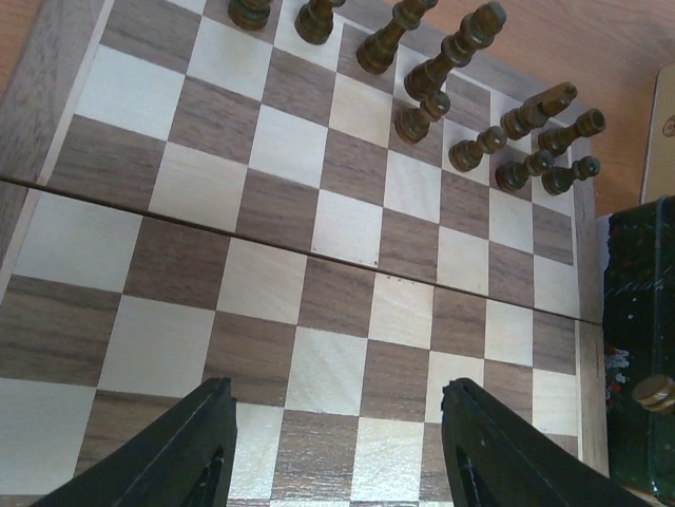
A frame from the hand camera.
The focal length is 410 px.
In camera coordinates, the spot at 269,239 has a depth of 160 millimeters.
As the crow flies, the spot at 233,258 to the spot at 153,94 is 68 millimeters.
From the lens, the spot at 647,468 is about 194 millimeters away.
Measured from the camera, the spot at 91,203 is 137 millimeters away.
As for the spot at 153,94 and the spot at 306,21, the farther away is the spot at 306,21.
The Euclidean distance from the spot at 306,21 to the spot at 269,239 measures 99 millimeters.
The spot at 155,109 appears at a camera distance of 153 millimeters.
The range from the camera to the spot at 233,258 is 152 millimeters.
